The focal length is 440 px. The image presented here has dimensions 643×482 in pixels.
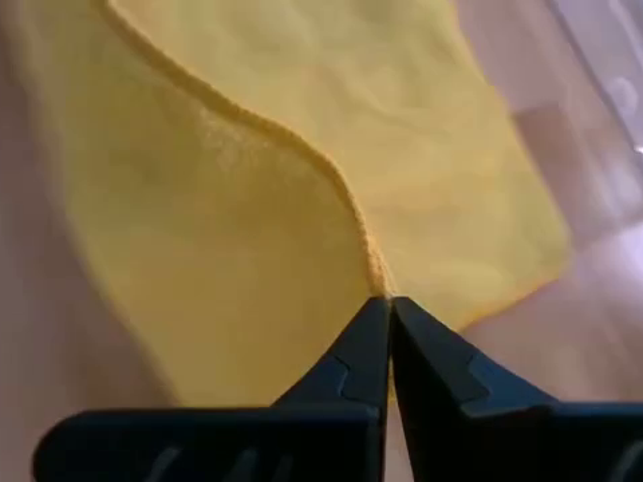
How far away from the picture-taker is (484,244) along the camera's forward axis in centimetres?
20.5

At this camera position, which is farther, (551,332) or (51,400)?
(551,332)

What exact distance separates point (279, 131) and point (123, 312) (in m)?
0.094

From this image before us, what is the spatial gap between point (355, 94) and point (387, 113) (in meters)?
0.018

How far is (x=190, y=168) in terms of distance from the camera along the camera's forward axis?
18.0 centimetres

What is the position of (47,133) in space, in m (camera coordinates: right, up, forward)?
(-0.104, 0.041, 0.171)

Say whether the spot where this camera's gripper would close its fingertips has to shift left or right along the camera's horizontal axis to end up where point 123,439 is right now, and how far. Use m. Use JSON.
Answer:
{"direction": "left", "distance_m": 0.034}

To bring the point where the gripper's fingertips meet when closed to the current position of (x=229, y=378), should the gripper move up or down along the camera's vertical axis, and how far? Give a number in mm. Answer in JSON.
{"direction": "down", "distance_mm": 33}

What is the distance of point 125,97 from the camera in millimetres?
180

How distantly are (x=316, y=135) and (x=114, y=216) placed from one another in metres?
0.089

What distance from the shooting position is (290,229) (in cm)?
18.1

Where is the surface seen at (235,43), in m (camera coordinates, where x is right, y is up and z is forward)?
(-0.038, 0.088, 0.196)

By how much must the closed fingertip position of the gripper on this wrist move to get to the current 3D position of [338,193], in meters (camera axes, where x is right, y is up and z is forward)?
(-0.010, 0.039, 0.077)

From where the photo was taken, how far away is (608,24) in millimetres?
271

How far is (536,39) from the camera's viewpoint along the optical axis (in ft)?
0.820

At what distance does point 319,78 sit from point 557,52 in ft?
0.515

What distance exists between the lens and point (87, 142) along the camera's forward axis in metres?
0.174

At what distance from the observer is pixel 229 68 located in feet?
0.629

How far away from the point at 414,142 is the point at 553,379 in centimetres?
13.7

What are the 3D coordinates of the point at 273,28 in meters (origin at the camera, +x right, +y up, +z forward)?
(-0.022, 0.098, 0.203)

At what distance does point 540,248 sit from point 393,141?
0.095 meters

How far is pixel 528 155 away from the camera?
0.753ft

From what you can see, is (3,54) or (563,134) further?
(563,134)

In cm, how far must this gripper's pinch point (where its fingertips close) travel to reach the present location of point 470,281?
10.3

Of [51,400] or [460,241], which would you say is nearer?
[51,400]
